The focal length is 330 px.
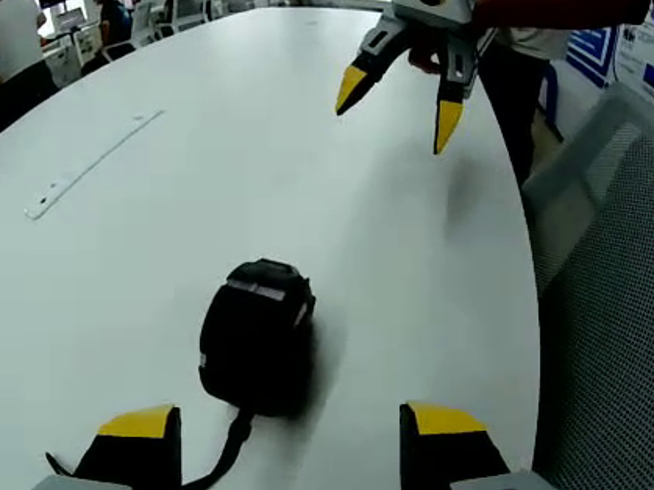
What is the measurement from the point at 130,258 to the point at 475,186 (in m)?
0.387

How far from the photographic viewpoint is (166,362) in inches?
8.49

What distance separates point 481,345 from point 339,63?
66.0 centimetres

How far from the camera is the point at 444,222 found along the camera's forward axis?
321 mm

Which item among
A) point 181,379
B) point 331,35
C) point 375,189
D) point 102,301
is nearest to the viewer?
point 181,379

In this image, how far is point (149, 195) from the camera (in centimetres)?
34.4

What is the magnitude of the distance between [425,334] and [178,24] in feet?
12.704

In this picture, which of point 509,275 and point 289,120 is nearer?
point 509,275

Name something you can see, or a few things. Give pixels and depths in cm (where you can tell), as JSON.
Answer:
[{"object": "tape measure", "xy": [258, 336], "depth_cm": 15.4}, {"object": "mesh-backed chair", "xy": [653, 303]}]

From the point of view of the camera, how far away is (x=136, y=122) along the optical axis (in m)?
0.482

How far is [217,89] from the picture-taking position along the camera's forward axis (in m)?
0.561

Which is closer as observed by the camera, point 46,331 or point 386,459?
point 386,459

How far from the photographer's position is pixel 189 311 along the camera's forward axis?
9.73 inches

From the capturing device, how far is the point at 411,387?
21.1 cm

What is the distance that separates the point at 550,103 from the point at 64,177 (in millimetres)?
2963

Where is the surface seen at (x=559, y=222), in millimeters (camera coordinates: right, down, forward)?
(278, -27, 322)

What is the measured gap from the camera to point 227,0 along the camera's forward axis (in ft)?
11.240

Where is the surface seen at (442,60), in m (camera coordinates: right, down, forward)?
(0.117, -0.183, 0.278)
